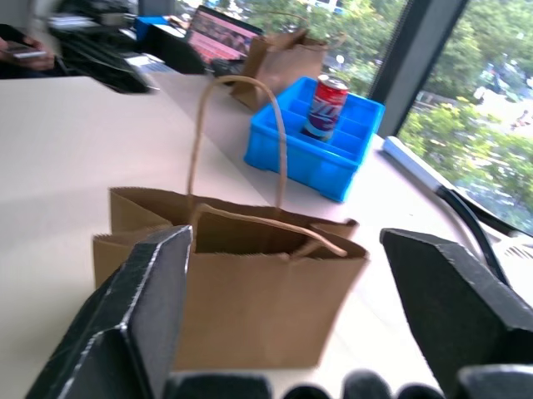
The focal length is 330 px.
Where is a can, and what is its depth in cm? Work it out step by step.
Pixel: (330, 96)
Endpoints: (317, 138), (335, 77)
Apparent size = √((335 − 317)² + (138 − 77)²) = 64 px
Actual size ≈ 10.0 cm
Depth = focal length × actual size ÷ apparent size = 330 × 10.0 ÷ 64 = 51.6 cm
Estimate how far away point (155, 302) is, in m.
0.069
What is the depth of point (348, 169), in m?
0.476
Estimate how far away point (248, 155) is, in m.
0.528
